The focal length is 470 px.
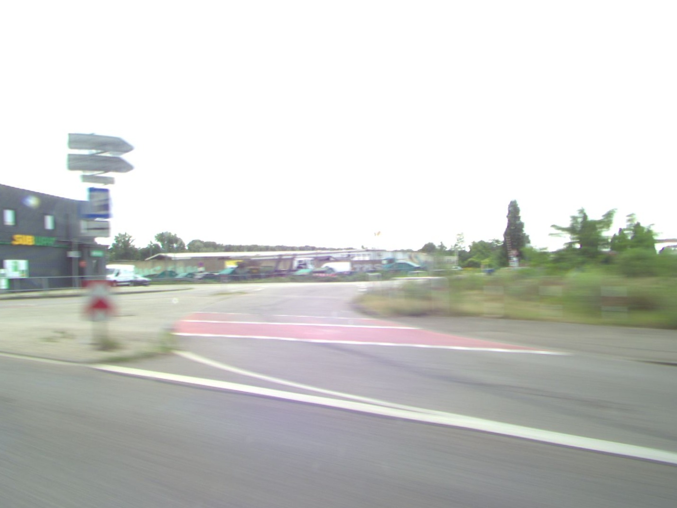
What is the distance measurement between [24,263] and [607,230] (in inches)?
1754

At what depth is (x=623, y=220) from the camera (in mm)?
37816

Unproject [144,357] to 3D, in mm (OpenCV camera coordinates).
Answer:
(-3235, 1670, 7608)

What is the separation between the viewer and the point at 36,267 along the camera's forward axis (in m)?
34.1

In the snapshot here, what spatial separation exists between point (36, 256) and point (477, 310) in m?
33.8

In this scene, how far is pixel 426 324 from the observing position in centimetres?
1233

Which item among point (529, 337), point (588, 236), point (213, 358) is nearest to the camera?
point (213, 358)

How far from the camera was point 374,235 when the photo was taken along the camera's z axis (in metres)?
16.5

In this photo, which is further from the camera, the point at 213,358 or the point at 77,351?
the point at 77,351

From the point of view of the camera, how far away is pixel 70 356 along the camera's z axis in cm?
803

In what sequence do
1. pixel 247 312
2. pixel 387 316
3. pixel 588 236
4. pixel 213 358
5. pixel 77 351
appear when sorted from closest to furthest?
pixel 213 358 < pixel 77 351 < pixel 387 316 < pixel 247 312 < pixel 588 236

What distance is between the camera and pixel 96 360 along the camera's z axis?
7.48m

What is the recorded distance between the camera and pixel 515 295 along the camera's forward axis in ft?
55.0

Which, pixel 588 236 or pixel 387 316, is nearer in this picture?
pixel 387 316

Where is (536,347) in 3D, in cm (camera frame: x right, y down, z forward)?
(373, 171, 889)

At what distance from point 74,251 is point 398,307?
33.1 metres

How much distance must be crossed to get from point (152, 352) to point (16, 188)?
3244 cm

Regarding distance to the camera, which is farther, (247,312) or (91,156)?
(247,312)

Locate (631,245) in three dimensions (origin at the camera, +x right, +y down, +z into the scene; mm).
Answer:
(21277, -579, 34826)

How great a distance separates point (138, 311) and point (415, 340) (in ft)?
38.2

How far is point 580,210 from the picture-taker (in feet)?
124

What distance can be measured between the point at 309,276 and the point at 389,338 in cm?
4097

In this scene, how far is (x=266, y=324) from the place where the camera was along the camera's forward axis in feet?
41.7
